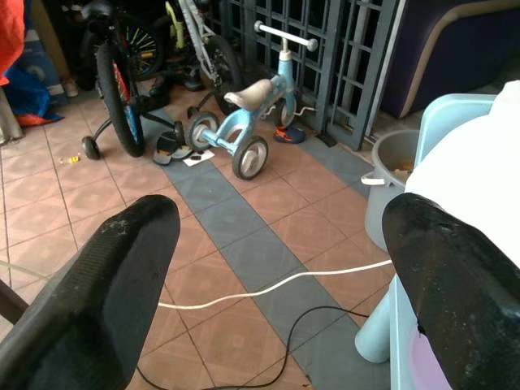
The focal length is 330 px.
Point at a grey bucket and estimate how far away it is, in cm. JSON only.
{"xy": [396, 148], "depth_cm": 103.0}
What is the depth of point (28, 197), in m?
1.195
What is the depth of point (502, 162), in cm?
30.7
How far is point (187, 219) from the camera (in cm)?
112.0
